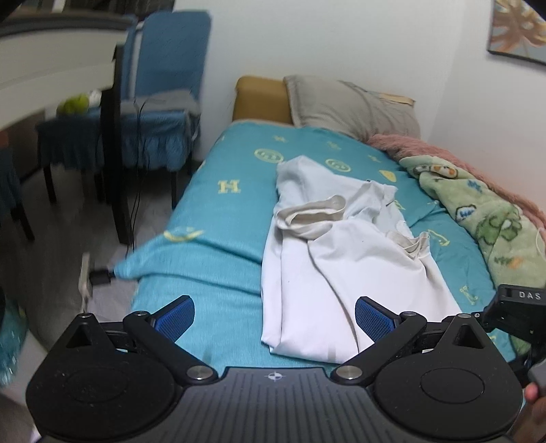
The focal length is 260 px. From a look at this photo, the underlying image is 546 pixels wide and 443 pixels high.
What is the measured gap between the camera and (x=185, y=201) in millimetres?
453

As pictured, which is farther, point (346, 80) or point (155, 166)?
point (346, 80)

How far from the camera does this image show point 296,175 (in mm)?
435

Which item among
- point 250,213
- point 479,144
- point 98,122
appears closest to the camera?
point 250,213

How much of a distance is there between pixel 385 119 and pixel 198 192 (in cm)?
95.2

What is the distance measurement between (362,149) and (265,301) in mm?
842

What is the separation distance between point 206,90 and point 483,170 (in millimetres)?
1392

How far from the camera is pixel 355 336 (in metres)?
0.246

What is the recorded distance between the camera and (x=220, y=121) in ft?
3.921

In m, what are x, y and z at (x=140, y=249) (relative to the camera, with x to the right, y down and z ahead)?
(-0.201, 0.018, 0.344)

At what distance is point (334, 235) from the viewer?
306 millimetres

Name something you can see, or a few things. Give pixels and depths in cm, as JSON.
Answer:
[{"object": "bed", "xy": [218, 211], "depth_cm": 40.4}, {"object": "white garment", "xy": [307, 273], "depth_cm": 30.9}, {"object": "green blanket", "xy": [478, 211], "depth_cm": 55.6}, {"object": "grey pillow", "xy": [351, 107], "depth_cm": 95.9}]

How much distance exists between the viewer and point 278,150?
689 millimetres

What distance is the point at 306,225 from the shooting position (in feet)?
1.081

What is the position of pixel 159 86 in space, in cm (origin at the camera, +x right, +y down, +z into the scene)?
(-57.7, -75.3, 100.7)

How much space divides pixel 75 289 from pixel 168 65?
42.16 inches

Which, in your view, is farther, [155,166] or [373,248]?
[155,166]

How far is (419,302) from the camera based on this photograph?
294 mm
